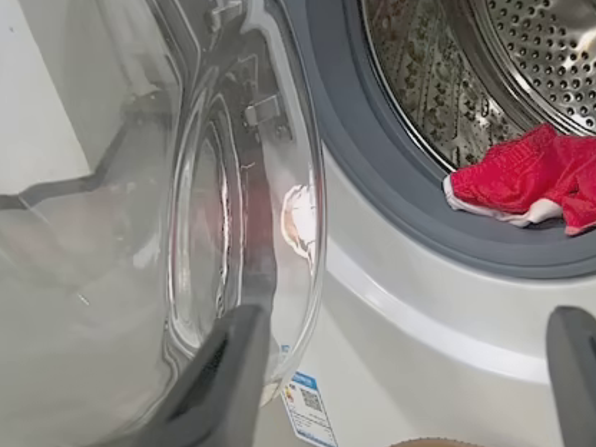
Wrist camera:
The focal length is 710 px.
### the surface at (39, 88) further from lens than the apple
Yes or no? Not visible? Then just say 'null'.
null

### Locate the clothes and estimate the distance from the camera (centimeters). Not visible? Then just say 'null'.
(558, 179), 52.7 centimetres

